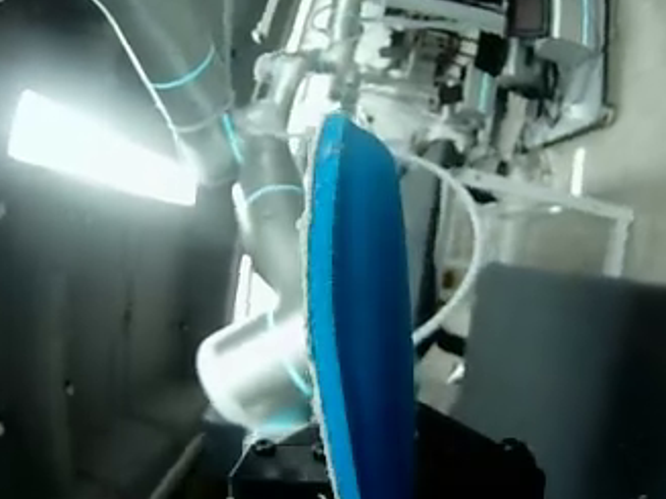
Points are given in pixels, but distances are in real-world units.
- How far off is pixel [638, 170] from pixel [151, 239]? Spell it out.
- fourteen feet
- Which is closest to the camera between pixel [143, 432] and pixel [200, 406]?
- pixel [143, 432]
- Need depth of pixel [440, 53] from the camera. Spell it out.
- twelve feet
